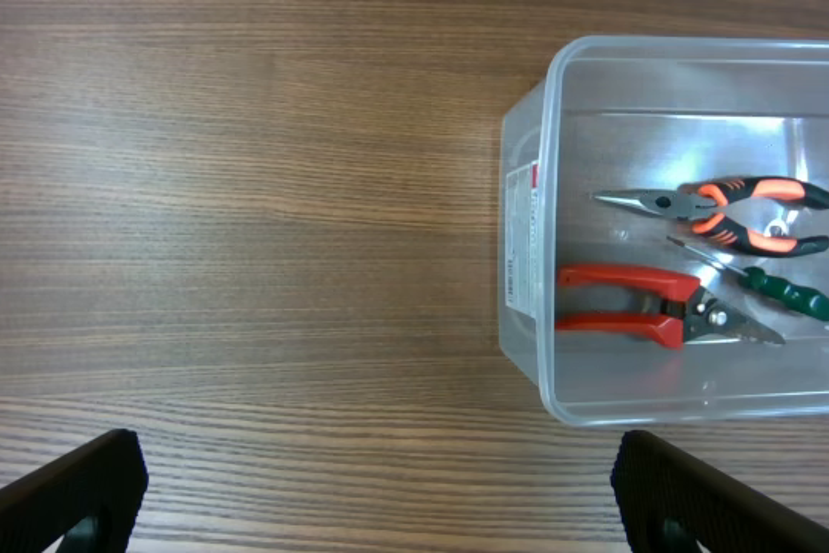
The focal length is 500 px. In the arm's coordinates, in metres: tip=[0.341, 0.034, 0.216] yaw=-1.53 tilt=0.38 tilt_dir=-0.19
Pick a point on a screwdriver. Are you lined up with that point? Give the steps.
Screwdriver: pixel (800, 298)
Spot straight below the gripper: (350, 299)
Error right in the picture ≈ 0.311 m
Error up in the picture ≈ -0.001 m
Picture right, in the arm's axes = (cos(yaw), sin(yaw)) = (cos(-1.53), sin(-1.53)) = (0.041, -0.999)
Picture up, in the arm's axes = (-sin(yaw), cos(yaw)) = (0.999, 0.041)
Move = error right × picture right + error up × picture up = 0.311 × (0.041, -0.999) + (-0.001) × (0.999, 0.041) = (0.012, -0.311) m
New position = tip + move = (0.341, 0.034) + (0.012, -0.311) = (0.353, -0.277) m
Distance to move = √(0.012² + (-0.311)²) = 0.311 m
Lined up (within 0.02 m)? 0.311 ≥ 0.02, so no
